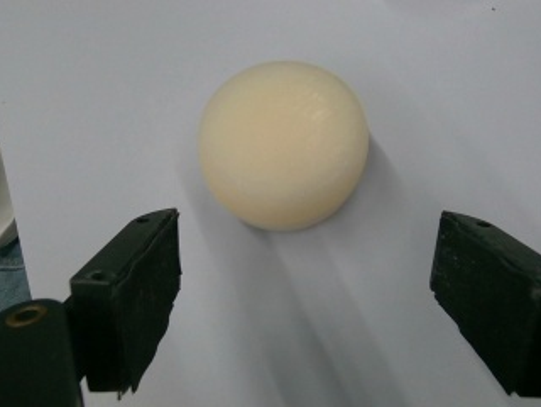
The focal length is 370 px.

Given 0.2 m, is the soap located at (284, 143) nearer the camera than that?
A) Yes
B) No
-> A
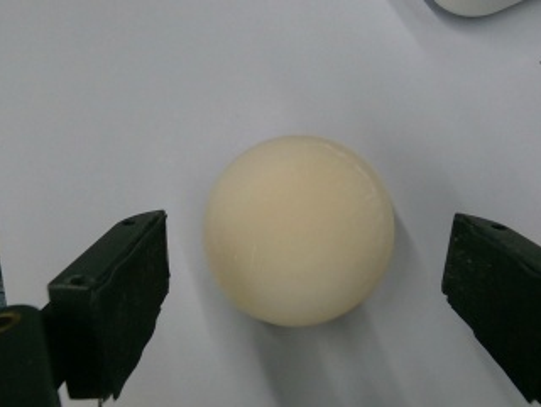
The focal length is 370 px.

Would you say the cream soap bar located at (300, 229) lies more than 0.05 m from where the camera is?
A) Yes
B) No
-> A
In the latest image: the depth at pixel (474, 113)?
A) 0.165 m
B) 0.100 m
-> A
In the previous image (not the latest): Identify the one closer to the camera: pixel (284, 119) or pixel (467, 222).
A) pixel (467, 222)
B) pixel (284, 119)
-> A
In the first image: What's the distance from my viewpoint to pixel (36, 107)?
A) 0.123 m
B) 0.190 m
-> B
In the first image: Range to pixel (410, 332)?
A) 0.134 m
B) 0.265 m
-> A
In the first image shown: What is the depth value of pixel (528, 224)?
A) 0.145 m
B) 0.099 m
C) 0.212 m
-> A
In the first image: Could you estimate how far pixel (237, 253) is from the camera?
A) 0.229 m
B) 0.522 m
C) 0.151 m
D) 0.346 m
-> C
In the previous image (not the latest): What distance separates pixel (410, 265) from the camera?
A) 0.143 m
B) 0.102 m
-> A
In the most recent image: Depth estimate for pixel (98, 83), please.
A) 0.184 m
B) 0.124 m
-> A
